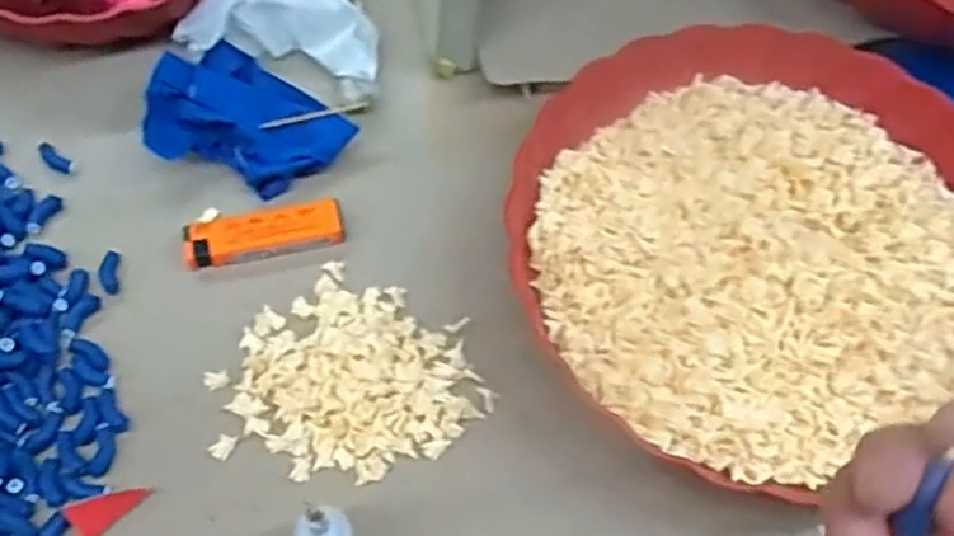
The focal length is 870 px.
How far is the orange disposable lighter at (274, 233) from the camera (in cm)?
44.1
